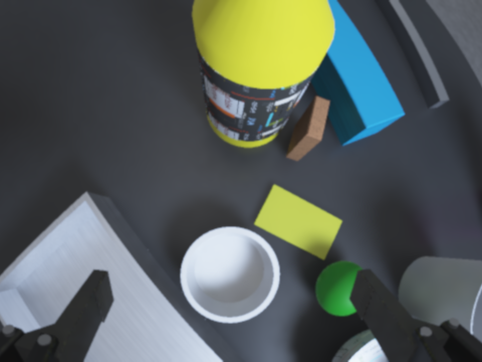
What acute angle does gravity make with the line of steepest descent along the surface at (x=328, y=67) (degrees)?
1
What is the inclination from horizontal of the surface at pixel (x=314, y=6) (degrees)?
59
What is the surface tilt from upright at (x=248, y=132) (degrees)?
0
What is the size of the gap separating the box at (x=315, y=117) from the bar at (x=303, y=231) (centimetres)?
2.4
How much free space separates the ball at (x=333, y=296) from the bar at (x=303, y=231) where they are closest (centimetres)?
0.7
